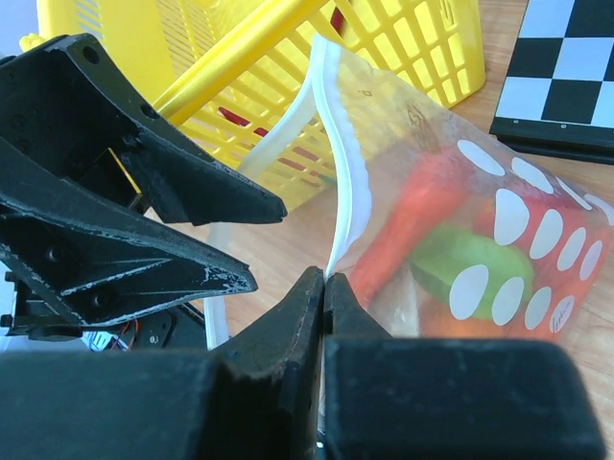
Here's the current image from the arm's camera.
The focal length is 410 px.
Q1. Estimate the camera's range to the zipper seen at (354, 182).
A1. ~13.6 centimeters

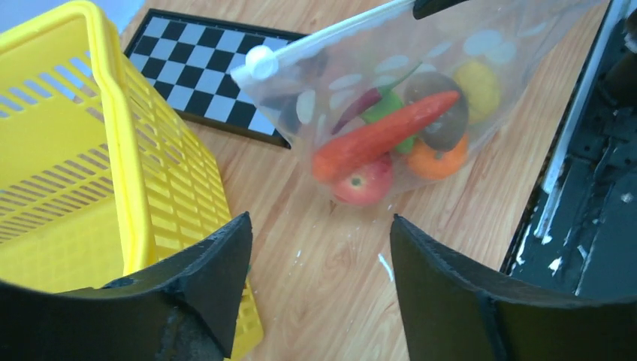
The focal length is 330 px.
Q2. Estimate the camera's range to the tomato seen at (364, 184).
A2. ~31.9 centimeters

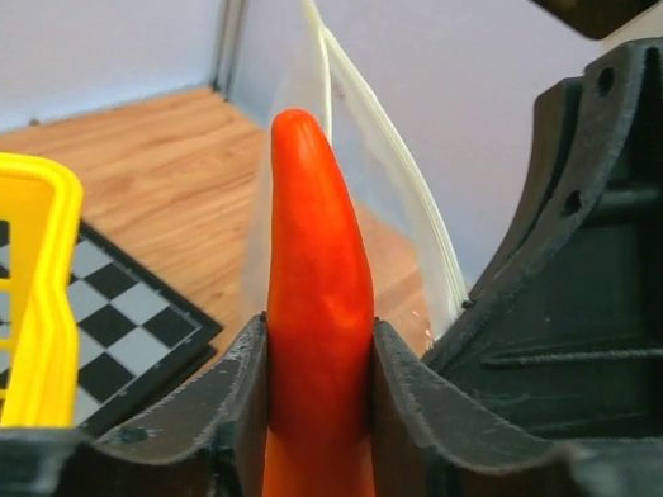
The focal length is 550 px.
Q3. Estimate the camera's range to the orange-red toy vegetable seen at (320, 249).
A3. ~11.4 centimeters

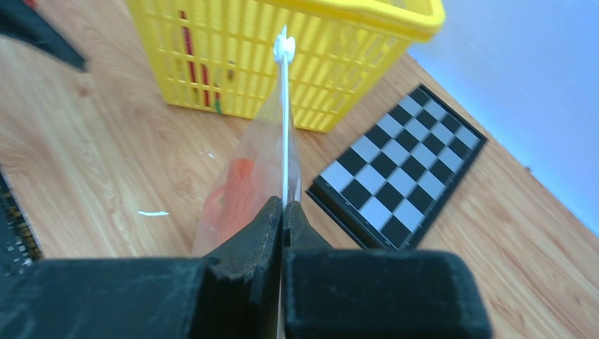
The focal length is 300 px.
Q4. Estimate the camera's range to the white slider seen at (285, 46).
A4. ~16.6 centimeters

